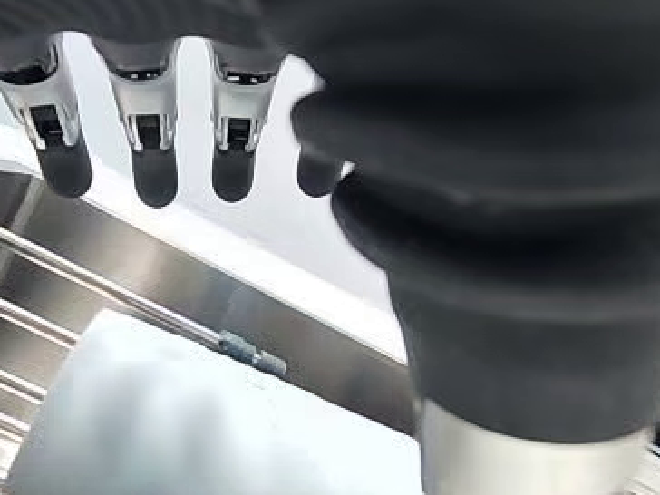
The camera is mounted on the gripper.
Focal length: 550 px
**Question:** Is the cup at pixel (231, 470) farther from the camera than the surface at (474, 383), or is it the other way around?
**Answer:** cup at pixel (231, 470)

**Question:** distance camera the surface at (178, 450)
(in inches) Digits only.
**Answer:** 6.2

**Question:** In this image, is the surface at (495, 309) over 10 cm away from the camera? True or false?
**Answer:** False.

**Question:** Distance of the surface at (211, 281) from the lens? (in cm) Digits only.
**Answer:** 41.2

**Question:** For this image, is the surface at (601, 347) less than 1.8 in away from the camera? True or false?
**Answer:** False.

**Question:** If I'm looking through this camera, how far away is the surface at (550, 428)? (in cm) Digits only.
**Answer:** 7.4

